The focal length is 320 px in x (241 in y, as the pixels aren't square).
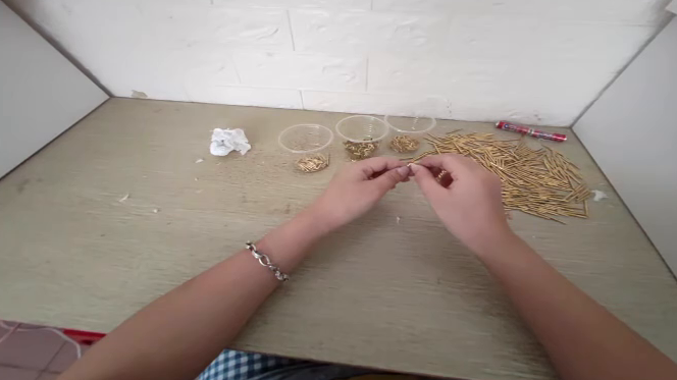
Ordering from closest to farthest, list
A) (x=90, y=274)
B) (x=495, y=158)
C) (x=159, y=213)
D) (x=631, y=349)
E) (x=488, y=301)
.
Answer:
(x=631, y=349) < (x=488, y=301) < (x=90, y=274) < (x=159, y=213) < (x=495, y=158)

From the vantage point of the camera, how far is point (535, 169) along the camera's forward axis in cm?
42.4

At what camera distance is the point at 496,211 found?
0.910 ft

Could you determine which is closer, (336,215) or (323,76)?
(336,215)

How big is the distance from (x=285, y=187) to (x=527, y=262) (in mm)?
271

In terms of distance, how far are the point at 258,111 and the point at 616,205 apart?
0.524m

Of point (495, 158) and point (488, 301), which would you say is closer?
point (488, 301)

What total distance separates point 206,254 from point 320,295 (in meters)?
0.131

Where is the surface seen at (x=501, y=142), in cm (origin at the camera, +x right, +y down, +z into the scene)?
(24.3, -9.5, 46.6)

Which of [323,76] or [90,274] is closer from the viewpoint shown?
[90,274]

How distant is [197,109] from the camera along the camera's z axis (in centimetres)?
53.8

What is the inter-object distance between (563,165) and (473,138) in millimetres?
126

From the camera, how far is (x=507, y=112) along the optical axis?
1.568 ft

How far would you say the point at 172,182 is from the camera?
0.428m

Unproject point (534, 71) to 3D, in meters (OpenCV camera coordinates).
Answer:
(0.265, -0.211, 0.397)

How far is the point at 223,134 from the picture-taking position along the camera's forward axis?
0.449m

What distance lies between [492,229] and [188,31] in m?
0.490

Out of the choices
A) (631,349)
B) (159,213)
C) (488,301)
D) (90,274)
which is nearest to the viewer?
(631,349)

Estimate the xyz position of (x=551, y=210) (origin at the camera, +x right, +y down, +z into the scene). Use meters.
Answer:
(0.248, 0.030, 0.380)

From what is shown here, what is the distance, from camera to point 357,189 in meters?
0.307

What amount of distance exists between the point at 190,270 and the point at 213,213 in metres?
0.081

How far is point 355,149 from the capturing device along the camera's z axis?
1.389 feet

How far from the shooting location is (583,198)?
1.287ft
